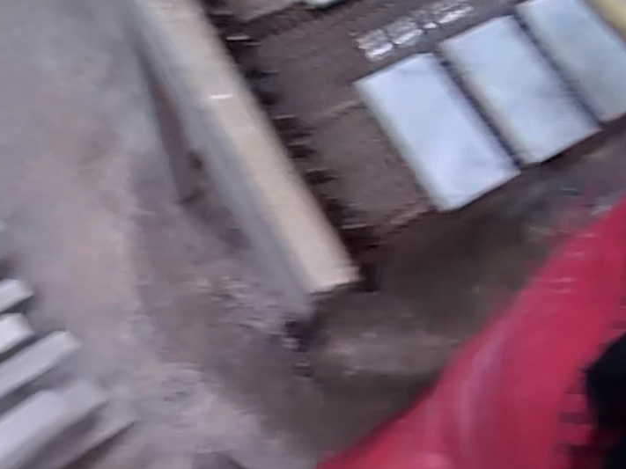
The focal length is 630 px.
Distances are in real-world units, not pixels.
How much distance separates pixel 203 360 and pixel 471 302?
588mm

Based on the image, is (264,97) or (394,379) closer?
(264,97)

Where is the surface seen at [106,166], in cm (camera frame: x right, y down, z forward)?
(-47.0, -15.5, 143.2)

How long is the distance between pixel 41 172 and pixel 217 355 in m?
0.583

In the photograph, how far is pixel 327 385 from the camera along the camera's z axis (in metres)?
1.305

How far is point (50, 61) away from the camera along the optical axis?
1.543m

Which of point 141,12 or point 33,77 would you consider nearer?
point 141,12

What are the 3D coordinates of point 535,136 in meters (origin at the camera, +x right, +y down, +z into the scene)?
(0.227, -0.100, 0.638)

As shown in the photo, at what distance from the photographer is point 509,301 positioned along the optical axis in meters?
1.394

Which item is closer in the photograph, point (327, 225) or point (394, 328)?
point (327, 225)

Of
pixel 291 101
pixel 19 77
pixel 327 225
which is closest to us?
pixel 327 225

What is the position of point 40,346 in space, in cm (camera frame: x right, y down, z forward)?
(-39.0, 16.0, 90.4)

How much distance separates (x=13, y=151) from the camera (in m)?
1.437

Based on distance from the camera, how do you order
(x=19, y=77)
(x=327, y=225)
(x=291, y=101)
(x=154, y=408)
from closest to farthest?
(x=327, y=225)
(x=291, y=101)
(x=154, y=408)
(x=19, y=77)

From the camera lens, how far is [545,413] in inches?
13.30

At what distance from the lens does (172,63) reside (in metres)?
0.612

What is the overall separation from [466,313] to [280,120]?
34.75 inches

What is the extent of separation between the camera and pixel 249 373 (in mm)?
1296

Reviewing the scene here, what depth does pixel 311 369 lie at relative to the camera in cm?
130.6

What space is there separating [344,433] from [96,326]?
55.5 cm

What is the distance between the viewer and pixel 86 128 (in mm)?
1478

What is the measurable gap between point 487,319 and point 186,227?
0.690 m

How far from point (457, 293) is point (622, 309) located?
1044mm
